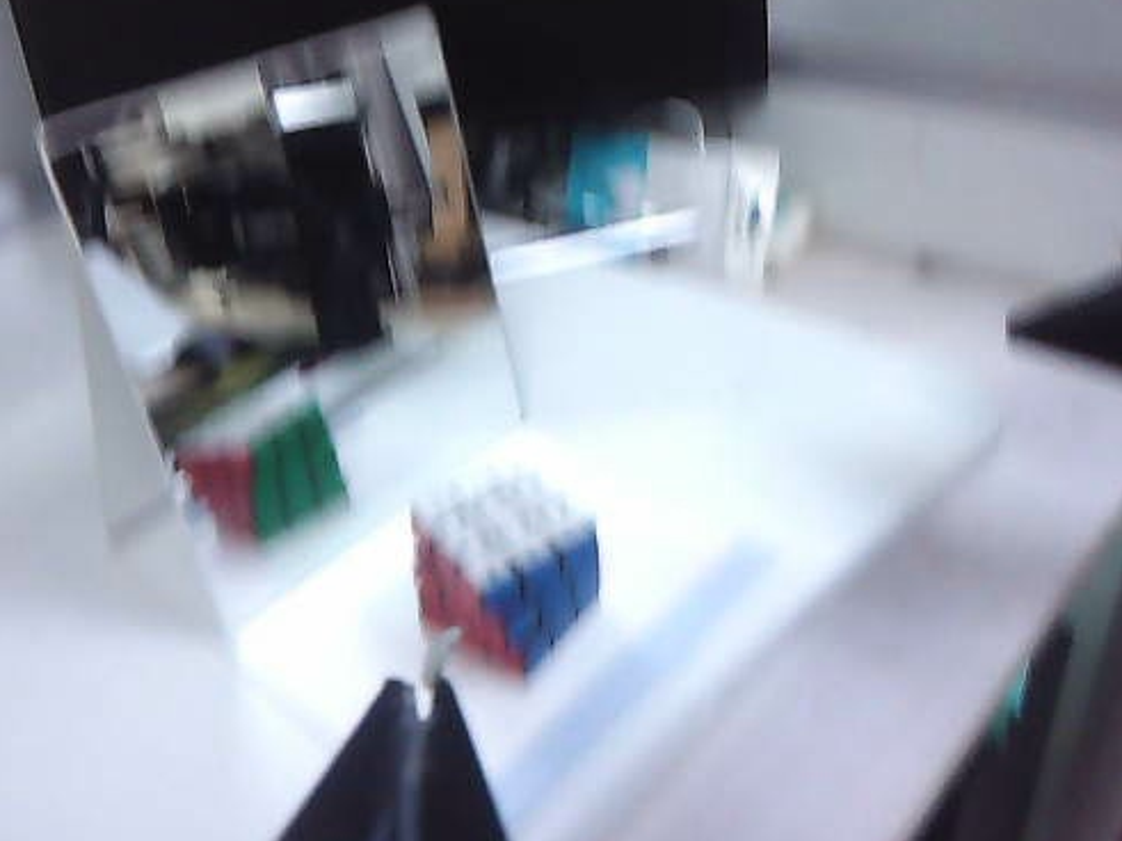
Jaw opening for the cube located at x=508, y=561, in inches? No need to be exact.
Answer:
around 3 inches
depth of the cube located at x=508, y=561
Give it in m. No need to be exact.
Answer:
around 0.40 meters
